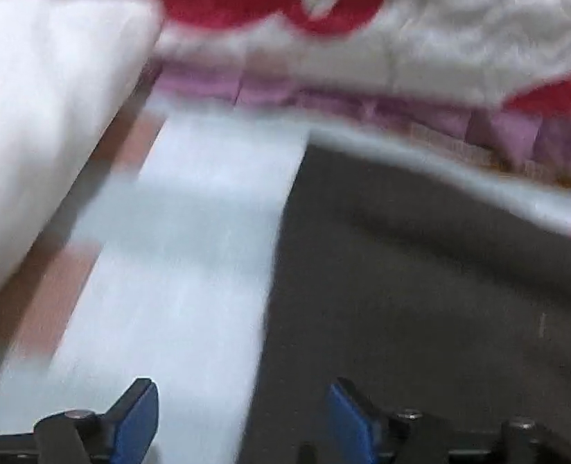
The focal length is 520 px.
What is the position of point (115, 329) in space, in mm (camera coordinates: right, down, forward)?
(-78, 44, 226)

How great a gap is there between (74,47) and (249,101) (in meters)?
0.151

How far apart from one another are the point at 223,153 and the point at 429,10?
0.576ft

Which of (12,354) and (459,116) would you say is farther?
(459,116)

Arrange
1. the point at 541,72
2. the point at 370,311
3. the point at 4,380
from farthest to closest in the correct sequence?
the point at 541,72, the point at 370,311, the point at 4,380

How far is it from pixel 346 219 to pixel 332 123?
13.2 centimetres

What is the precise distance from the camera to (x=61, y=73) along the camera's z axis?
23.9 cm

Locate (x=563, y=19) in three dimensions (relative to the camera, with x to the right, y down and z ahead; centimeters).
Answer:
(20.3, -15.7, 31.6)

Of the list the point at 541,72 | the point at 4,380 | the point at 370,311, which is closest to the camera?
the point at 4,380

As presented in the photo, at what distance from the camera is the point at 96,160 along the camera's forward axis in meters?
0.306

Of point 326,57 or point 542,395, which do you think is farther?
point 326,57

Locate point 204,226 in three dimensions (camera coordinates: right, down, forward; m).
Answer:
(-0.045, -0.003, 0.284)

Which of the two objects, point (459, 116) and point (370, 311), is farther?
point (459, 116)

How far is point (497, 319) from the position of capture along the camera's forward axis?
242 mm

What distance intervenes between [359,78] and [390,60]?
0.088ft

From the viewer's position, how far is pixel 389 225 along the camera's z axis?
274mm

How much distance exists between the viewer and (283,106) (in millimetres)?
384

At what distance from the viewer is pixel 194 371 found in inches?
8.67

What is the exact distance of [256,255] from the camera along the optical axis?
276mm

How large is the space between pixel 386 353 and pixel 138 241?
138 mm

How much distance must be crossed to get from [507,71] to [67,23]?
0.991ft

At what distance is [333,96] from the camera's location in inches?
15.28

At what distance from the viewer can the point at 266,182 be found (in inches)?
12.62
